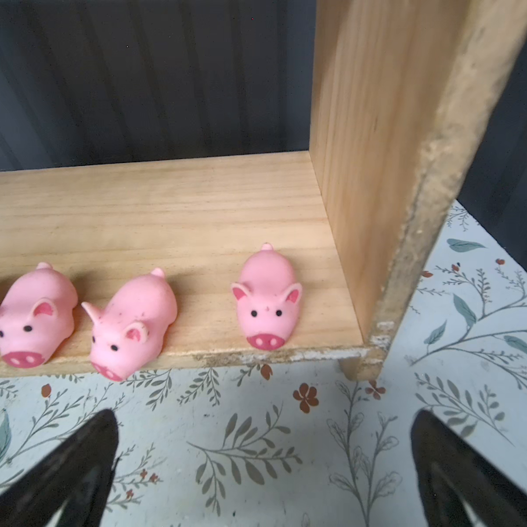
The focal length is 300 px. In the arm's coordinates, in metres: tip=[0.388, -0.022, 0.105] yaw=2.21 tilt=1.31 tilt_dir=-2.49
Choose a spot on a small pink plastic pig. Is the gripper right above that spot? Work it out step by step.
Small pink plastic pig: at (32, 323)
Where the gripper would land: (269, 500)
Offset right in the picture: about -0.108 m
Offset up in the picture: about 0.049 m
Picture right, in the arm's axes = (cos(yaw), sin(yaw)) = (cos(2.21), sin(2.21)) = (-0.597, 0.803)
Picture up, in the arm's axes = (-sin(yaw), cos(yaw)) = (-0.803, -0.597)
Move = offset right * picture right + offset up * picture up = -0.108 * (-0.597, 0.803) + 0.049 * (-0.803, -0.597) = (0.025, -0.116) m
Goal = tip + move = (0.388, -0.022) + (0.025, -0.116) = (0.413, -0.138) m
Distance to move = sqrt(0.025^2 + (-0.116)^2) = 0.119 m
Lined up (within 0.02 m)? 0.119 >= 0.02, so no
